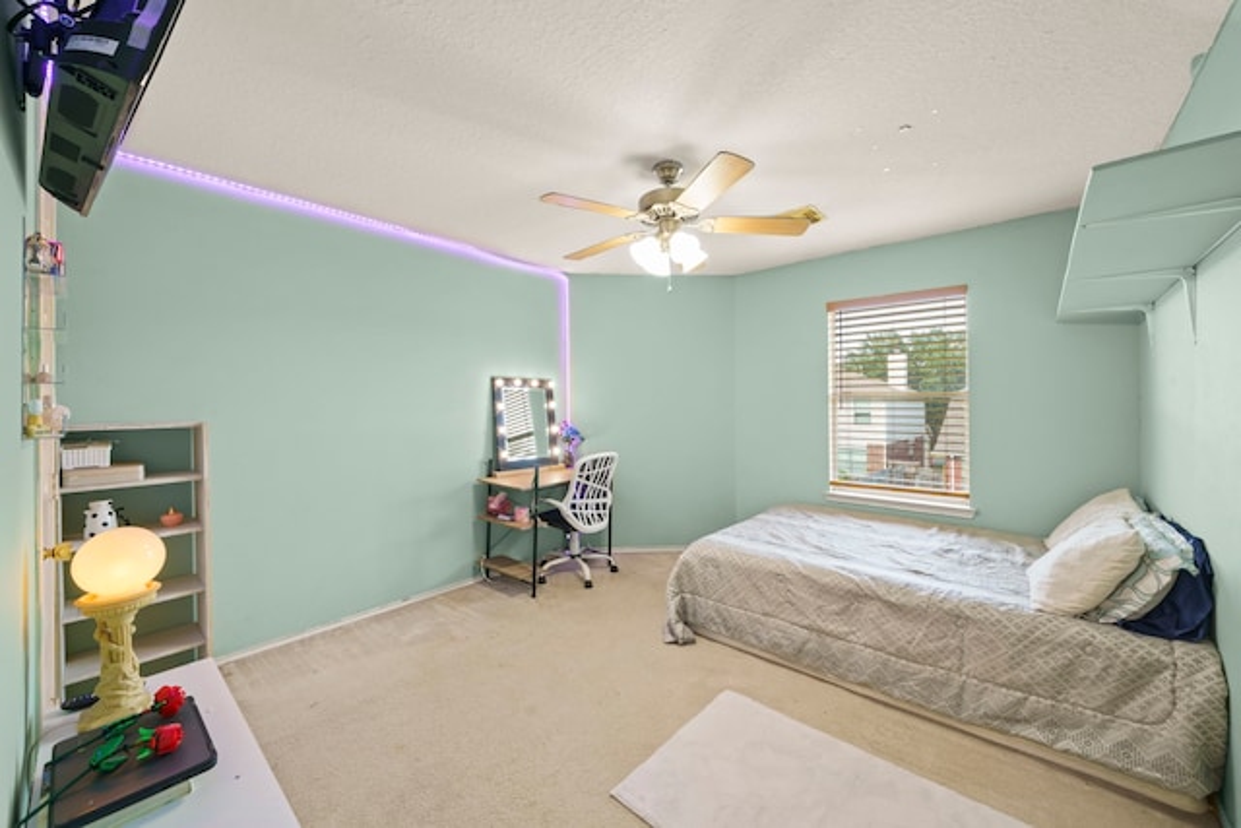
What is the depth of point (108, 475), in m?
2.107
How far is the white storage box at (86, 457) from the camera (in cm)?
210.9
